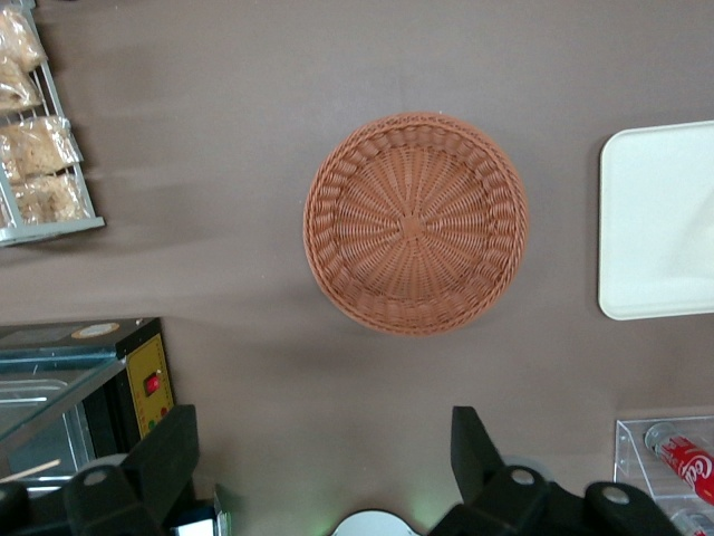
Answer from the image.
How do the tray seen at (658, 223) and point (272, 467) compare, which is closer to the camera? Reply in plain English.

Of point (272, 467) and the tray seen at (658, 223), the one nearer the lens is the tray seen at (658, 223).

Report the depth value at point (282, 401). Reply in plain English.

Point (282, 401) sits 27.3 inches from the camera.

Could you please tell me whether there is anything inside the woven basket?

No, it is empty.

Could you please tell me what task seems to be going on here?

Possibly food preparation or serving

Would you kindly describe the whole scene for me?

A grey-brown surface is seen from above, with a round woven basket in the middle and a white tray with rounded corners at the right. Packets in clear wrapping sit on a rack at the upper left, and a black and yellow appliance with a red switch is below them. A clear container with a red-labelled bottle is at the lower right, and black gripper parts show along the bottom edge.

